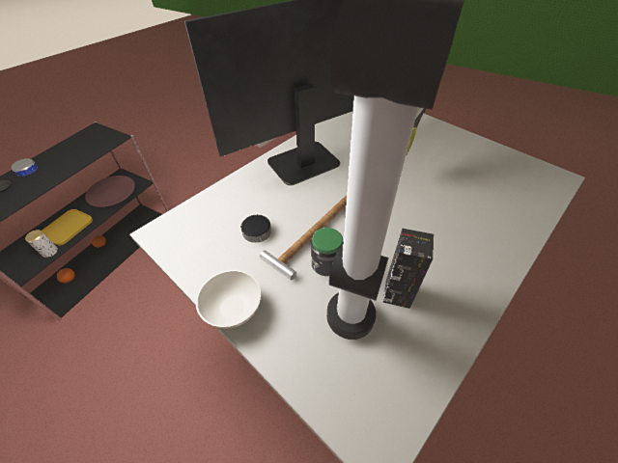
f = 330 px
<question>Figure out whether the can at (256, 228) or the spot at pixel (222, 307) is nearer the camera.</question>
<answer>The spot at pixel (222, 307).</answer>
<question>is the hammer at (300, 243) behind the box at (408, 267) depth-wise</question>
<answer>Yes.</answer>
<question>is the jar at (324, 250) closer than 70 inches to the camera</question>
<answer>Yes.</answer>
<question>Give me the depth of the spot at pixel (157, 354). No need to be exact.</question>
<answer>About 59 inches.</answer>
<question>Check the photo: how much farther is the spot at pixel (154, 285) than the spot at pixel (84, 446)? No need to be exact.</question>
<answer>About 18 inches.</answer>
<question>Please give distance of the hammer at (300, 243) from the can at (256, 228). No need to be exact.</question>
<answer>About 5 inches.</answer>
